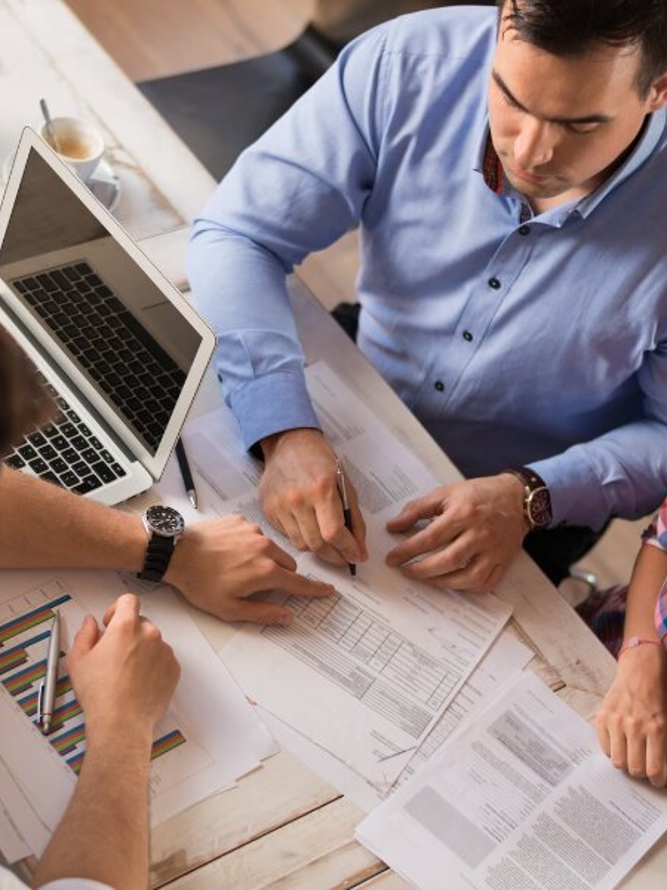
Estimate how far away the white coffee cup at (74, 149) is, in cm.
169.6
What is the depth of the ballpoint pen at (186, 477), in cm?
150.6
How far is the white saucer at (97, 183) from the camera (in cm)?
169.8
